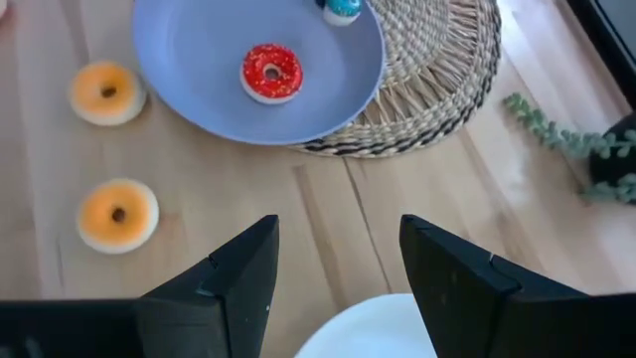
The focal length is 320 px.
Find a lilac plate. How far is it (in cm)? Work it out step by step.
Pixel: (195, 35)
Edges: (143, 72), (381, 72)
Span in pixels = 381 - 143 = 238 px
True span: about 18.7 cm
Depth = focal length * true span / span in pixels = 320 * 18.7 / 238 = 25.1 cm
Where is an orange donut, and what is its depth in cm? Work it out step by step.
Pixel: (117, 213)
Edges: (117, 179), (117, 253)
Span in pixels = 253 - 179 = 74 px
True span: about 4.8 cm
Depth = focal length * true span / span in pixels = 320 * 4.8 / 74 = 20.8 cm
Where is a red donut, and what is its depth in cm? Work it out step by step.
Pixel: (272, 70)
Edges: (241, 74), (302, 74)
Span in pixels = 302 - 241 = 61 px
True span: about 4.8 cm
Depth = focal length * true span / span in pixels = 320 * 4.8 / 61 = 25.2 cm
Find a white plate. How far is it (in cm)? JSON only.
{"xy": [379, 329], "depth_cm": 23.0}
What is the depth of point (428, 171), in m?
0.29
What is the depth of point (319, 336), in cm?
21.0
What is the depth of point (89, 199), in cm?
20.5
